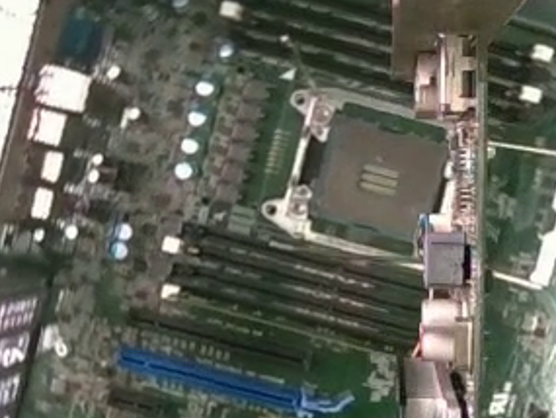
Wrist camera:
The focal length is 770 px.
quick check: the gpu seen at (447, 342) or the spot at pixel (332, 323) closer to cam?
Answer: the gpu seen at (447, 342)
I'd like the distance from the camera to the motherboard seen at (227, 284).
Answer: 38.4cm
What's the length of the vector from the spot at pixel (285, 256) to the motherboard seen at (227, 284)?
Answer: 3.2cm
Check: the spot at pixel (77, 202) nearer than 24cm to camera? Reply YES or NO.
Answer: NO
